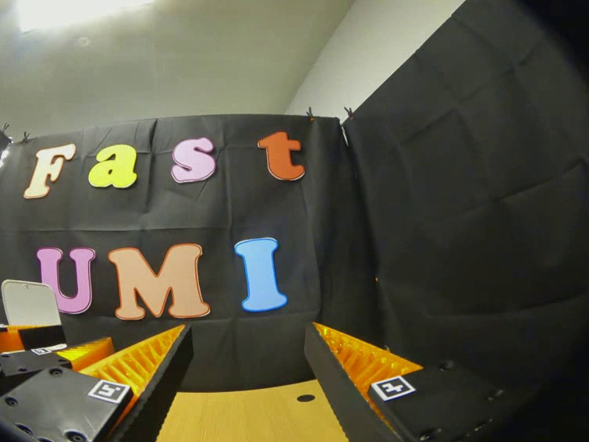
Q1. Looking at this photo, what's the depth of the point at x=213, y=194?
A1. The point at x=213, y=194 sits about 105.5 centimetres away.

Q2. What distance separates the point at x=138, y=89 from the point at x=210, y=246?
A2. About 252.9 centimetres.

Q3. What's the distance from my viewpoint to the point at x=175, y=94?
A3. Estimated at 243.1 centimetres.

Q4. closer to camera: the point at x=370, y=336 or the point at x=138, y=89?
A4. The closer one is the point at x=370, y=336.

Q5. How far is the point at x=56, y=149 from me, looking through this camera?
A5. About 93.3 centimetres from the camera.

Q6. Now find how far the point at x=175, y=94 is from the point at x=213, y=194.
A6. Around 229.4 centimetres, point to point.

Q7. What's the camera depth reading for the point at x=210, y=246?
A7. Looks like 95.8 centimetres.

